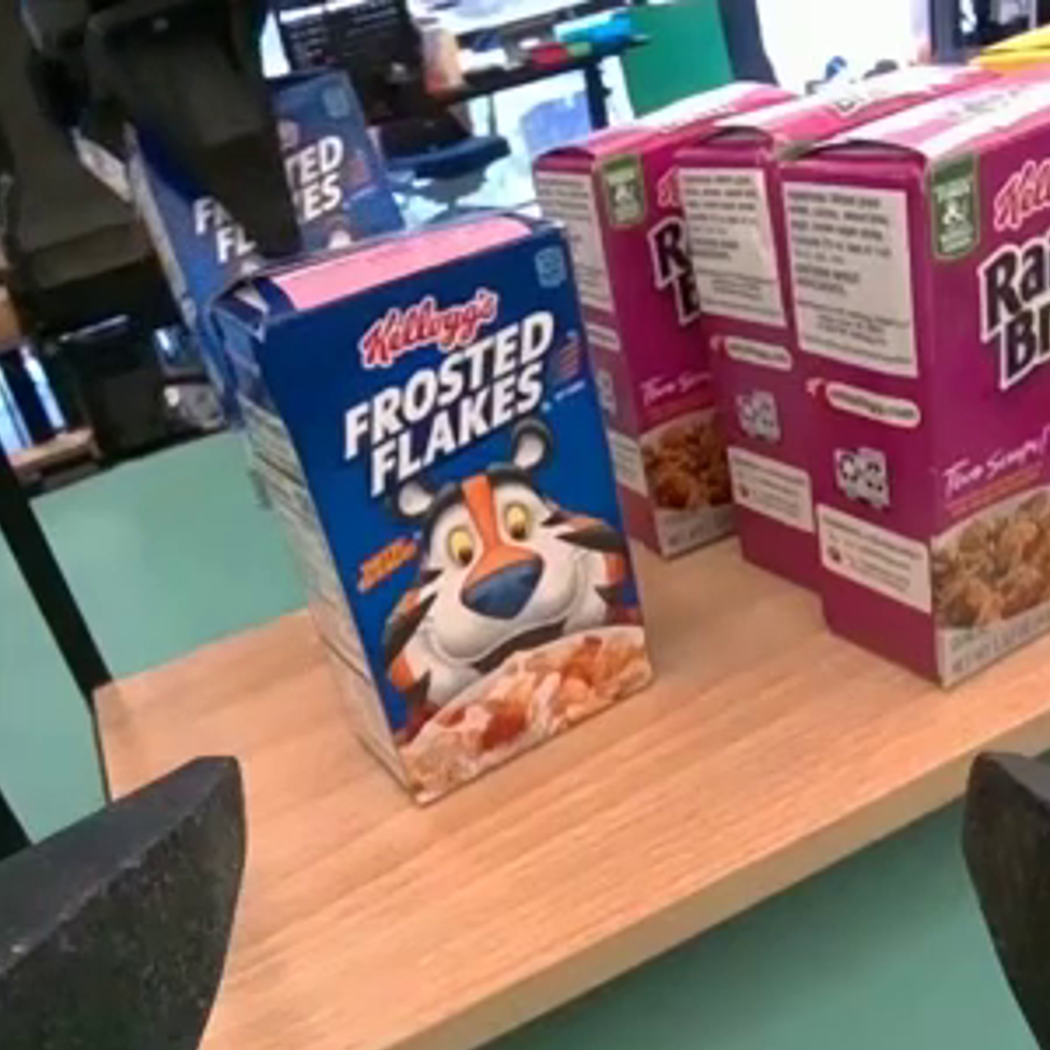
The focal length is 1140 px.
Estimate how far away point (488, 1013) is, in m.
0.221
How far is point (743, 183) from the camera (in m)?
0.262
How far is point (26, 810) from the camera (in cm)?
38.4
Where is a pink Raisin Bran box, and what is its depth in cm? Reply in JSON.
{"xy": [978, 211], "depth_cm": 21.8}
